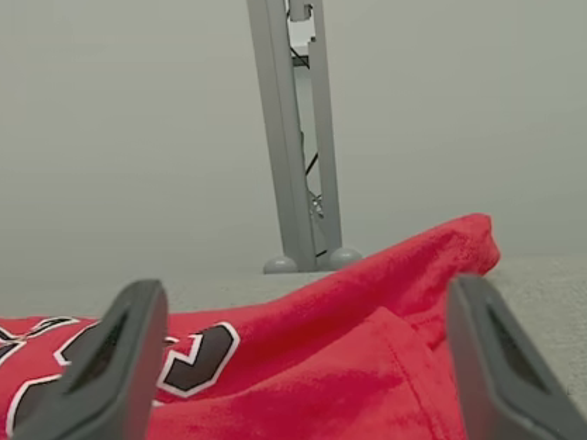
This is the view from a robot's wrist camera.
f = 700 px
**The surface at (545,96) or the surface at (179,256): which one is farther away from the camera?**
The surface at (179,256)

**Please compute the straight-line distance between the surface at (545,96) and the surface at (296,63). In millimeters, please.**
~240 mm

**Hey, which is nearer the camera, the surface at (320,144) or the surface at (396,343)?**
The surface at (396,343)

